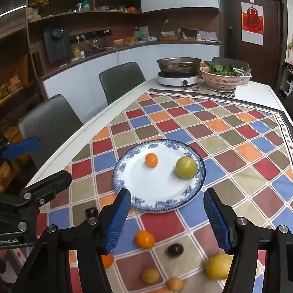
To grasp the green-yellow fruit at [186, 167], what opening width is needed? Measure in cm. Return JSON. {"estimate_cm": 5.1}
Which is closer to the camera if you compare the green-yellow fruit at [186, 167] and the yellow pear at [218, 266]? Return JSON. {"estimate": "yellow pear"}
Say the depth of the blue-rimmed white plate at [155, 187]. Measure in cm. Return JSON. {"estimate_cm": 32.5}
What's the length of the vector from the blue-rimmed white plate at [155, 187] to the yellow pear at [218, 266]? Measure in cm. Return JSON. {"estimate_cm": 21.0}
